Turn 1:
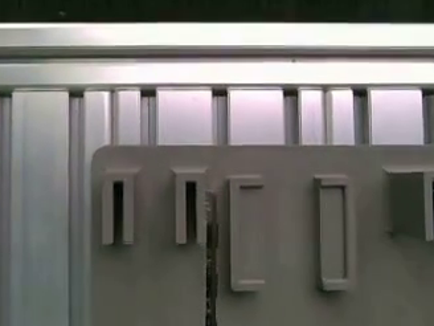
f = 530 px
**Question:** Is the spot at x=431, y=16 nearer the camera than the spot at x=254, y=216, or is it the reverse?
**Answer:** The spot at x=254, y=216 is closer.

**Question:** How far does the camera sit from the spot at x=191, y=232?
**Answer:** 26.7 cm from the camera.

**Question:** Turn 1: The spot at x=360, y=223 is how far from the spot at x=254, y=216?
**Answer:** I get 6.0 cm.

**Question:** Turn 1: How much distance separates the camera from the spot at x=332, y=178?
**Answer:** Depth: 27.9 cm.

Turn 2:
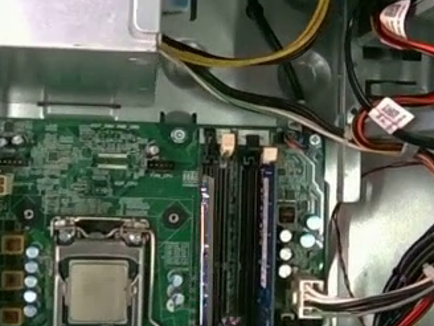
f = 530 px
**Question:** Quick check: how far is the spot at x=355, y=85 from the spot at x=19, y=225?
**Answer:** Somewhere around 17.8 cm.

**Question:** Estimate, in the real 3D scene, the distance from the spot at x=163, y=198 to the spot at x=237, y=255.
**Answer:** I'd say 4.8 cm.

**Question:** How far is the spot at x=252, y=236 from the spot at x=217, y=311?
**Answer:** Around 4.3 cm, point to point.

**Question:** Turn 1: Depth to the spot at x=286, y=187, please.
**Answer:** About 28.6 cm from the camera.

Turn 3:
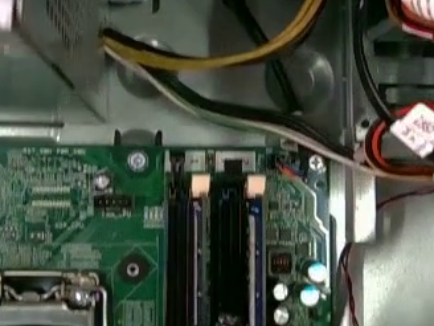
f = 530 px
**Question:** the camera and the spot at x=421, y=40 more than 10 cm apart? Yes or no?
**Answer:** Yes

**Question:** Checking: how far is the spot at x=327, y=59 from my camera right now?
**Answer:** That's 23.2 cm.

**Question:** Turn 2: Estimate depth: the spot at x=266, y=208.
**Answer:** About 26.6 cm from the camera.

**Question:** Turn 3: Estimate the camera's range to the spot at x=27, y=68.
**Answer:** Roughly 9.6 cm from the viewpoint.

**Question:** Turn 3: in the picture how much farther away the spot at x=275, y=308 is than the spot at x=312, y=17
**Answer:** Around 3.9 cm deeper.

